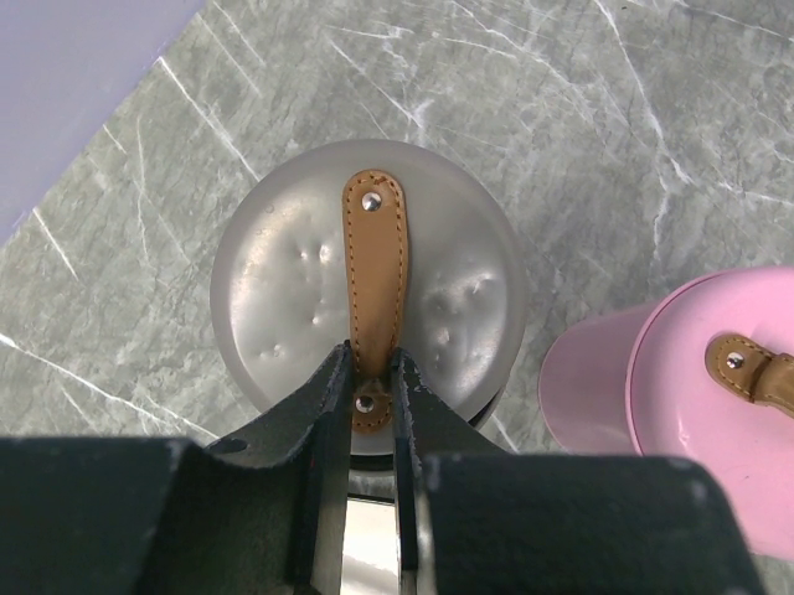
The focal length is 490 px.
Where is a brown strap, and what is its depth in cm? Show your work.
Pixel: (757, 374)
Opposite edges: (744, 398), (763, 349)
Size in pixels = sqrt((763 - 744)^2 + (398 - 349)^2) = 53 px
Physical size: about 1.9 cm
Distance from the camera = focal length * physical size / size in pixels = 490 * 1.9 / 53 = 17.6 cm
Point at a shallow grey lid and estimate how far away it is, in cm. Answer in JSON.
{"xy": [279, 282], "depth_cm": 15.5}
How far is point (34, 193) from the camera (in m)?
0.36
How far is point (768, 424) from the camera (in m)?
0.17
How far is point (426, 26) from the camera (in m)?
0.38
